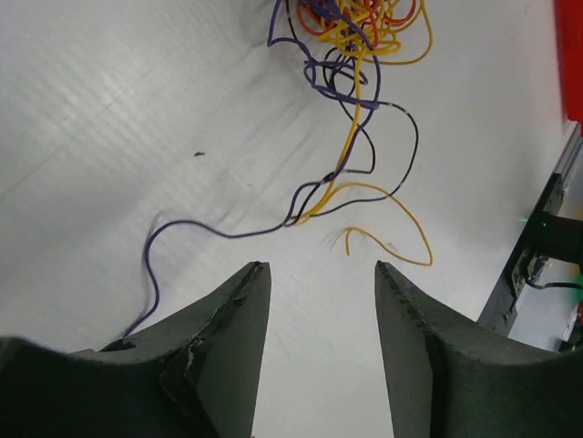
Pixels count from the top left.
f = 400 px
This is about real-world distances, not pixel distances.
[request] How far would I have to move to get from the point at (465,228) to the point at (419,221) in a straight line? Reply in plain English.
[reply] The segment joining the point at (465,228) and the point at (419,221) has a length of 9.6 cm.
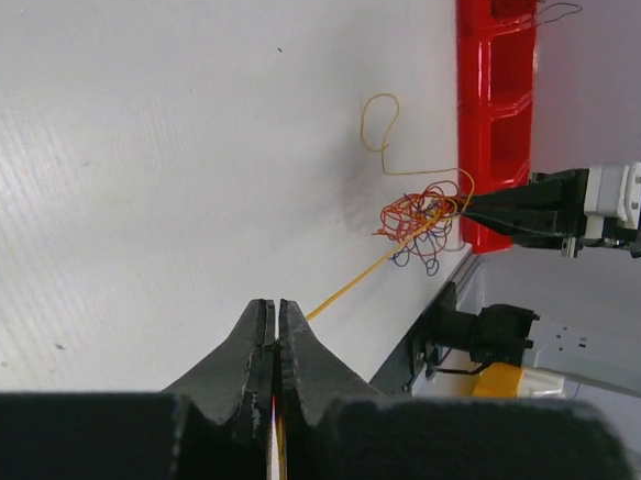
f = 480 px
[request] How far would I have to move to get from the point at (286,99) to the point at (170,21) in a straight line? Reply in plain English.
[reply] The segment joining the point at (286,99) and the point at (170,21) has a length of 13.1 cm.
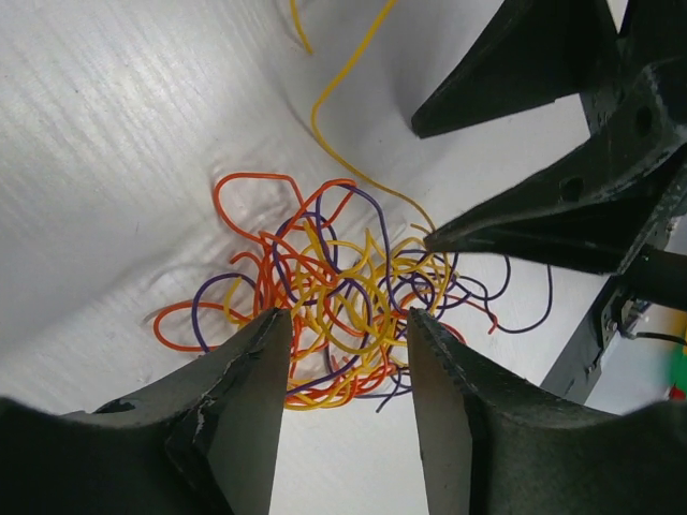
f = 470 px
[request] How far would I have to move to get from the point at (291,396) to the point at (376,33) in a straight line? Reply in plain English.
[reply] The segment joining the point at (291,396) and the point at (376,33) has a length of 18.0 cm.
